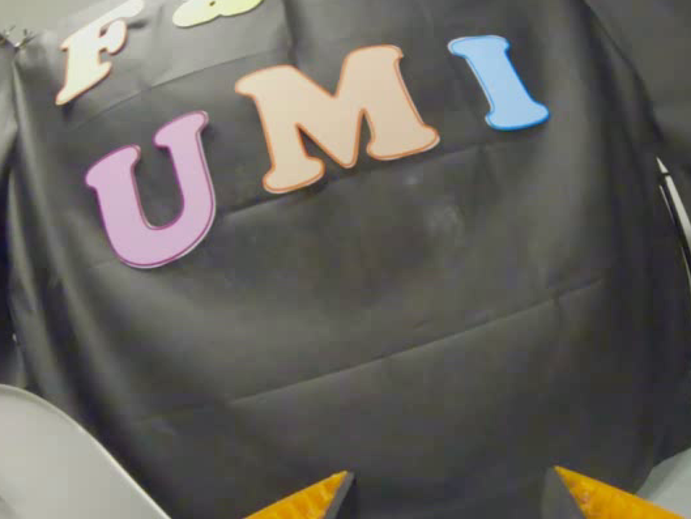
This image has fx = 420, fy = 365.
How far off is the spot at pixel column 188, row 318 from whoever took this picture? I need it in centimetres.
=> 71.6 cm
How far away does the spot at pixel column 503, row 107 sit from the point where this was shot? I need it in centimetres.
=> 78.4 cm
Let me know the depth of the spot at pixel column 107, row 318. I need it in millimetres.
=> 716 mm
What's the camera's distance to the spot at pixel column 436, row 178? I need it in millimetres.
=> 755 mm
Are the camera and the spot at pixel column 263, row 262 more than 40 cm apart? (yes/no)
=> yes
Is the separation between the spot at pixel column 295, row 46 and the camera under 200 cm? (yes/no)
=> yes
